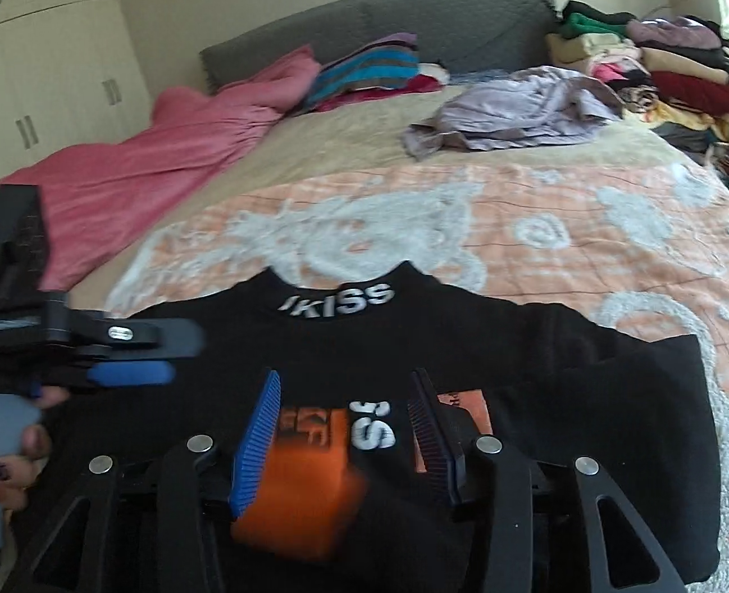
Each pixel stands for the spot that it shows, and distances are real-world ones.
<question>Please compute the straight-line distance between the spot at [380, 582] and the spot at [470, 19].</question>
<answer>2018 mm</answer>
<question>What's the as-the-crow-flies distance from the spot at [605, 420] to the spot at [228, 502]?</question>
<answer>182 mm</answer>
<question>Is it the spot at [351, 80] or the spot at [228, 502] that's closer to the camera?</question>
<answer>the spot at [228, 502]</answer>
